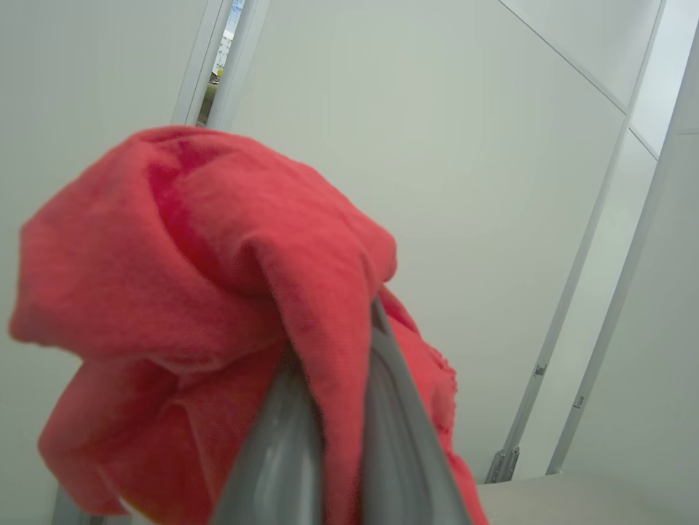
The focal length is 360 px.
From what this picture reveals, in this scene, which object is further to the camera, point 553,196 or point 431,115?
point 553,196

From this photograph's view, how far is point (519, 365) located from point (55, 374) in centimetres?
111.2

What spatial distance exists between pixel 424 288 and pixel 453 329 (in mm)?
162

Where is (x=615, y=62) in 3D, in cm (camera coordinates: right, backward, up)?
(72.6, -94.1, 54.6)

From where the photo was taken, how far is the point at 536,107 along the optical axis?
0.85 meters

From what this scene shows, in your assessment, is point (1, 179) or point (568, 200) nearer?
point (1, 179)

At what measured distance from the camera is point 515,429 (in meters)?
1.12

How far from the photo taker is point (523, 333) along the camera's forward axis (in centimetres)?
104.6

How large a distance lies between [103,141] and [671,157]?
47.69 inches

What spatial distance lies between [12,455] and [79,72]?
1.772 feet

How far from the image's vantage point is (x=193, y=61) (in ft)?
1.62

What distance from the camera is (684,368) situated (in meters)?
0.76

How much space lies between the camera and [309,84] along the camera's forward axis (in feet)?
1.89

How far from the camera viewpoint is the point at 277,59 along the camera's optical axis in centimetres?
54.4

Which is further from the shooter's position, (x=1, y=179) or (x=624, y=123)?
(x=624, y=123)

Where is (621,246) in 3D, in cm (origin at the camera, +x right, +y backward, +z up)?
(76.4, -98.9, 4.6)

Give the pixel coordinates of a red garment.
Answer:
(203,254)

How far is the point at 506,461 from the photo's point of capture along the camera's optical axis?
3.618 ft
